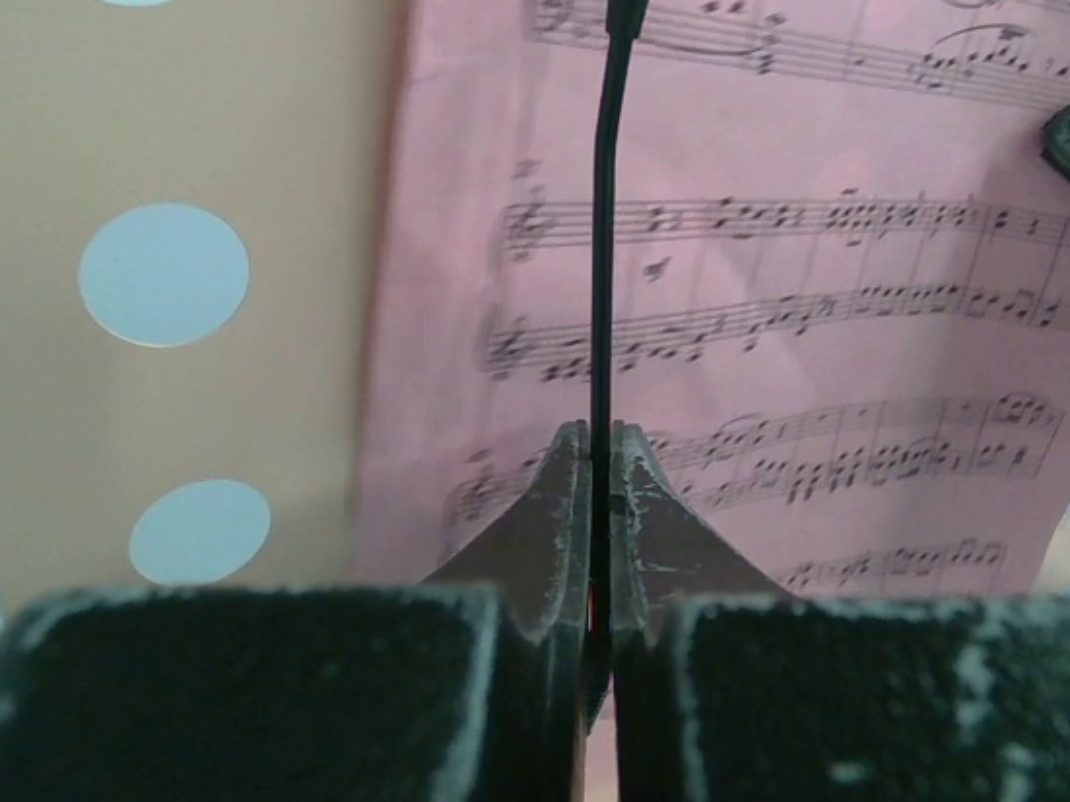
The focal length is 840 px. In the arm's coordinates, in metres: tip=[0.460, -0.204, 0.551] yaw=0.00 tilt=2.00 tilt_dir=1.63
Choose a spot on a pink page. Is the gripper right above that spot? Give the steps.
Pink page: at (890, 307)
Going straight down, the gripper lands at: (604, 443)
Error right in the image ≈ 0.072 m
Error up in the image ≈ 0.069 m
Image right, in the arm's axes = (cos(yaw), sin(yaw)) = (cos(0.00), sin(0.00)) = (1.000, 0.000)
Image up, in the arm's axes = (-sin(yaw), cos(yaw)) = (0.000, 1.000)
Move = error right · image right + error up · image up = 0.072 · (1.000, 0.000) + 0.069 · (0.000, 1.000) = (0.072, 0.069) m
Goal = tip + move = (0.460, -0.204) + (0.072, 0.069) = (0.532, -0.135) m
Length of the move = √(0.072² + 0.069²) = 0.100 m
Lined up (within 0.02 m)? 0.100 ≥ 0.02, so no
